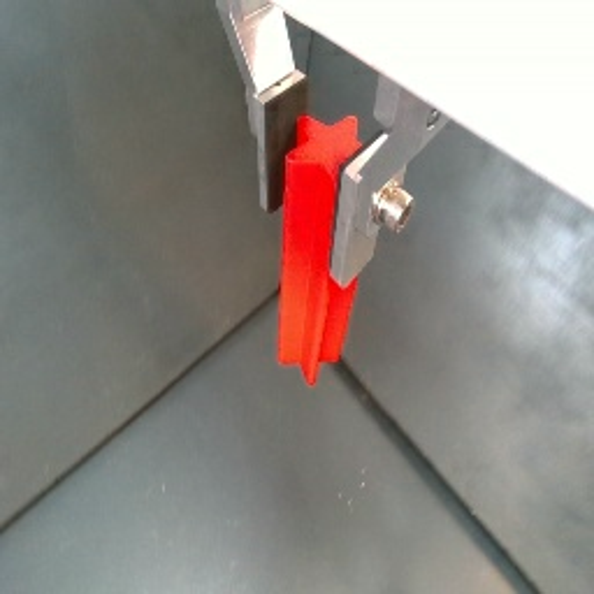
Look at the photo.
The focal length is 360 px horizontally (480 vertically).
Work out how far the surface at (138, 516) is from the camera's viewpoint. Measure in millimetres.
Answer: about 232 millimetres
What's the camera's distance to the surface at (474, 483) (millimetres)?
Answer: about 240 millimetres
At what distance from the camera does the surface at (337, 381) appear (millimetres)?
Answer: about 290 millimetres
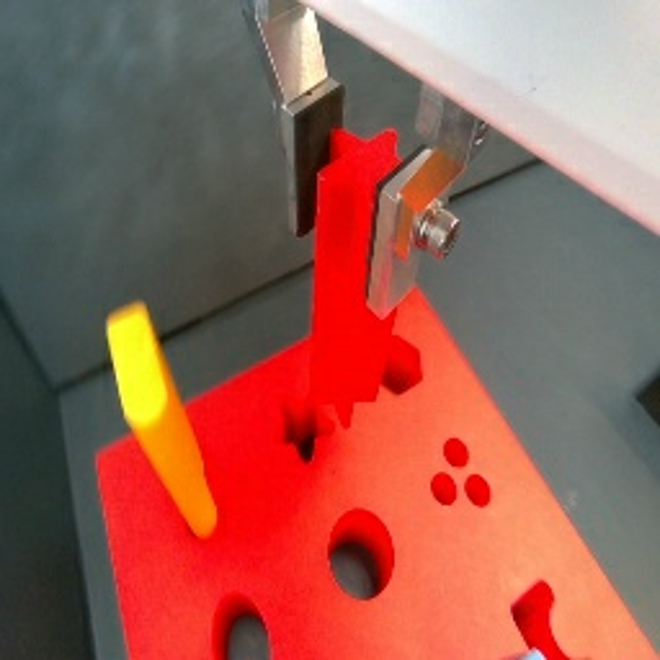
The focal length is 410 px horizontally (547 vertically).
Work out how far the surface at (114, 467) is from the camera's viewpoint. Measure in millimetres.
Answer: about 234 millimetres
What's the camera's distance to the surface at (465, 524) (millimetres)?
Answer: about 227 millimetres
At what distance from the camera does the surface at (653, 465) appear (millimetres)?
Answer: about 302 millimetres
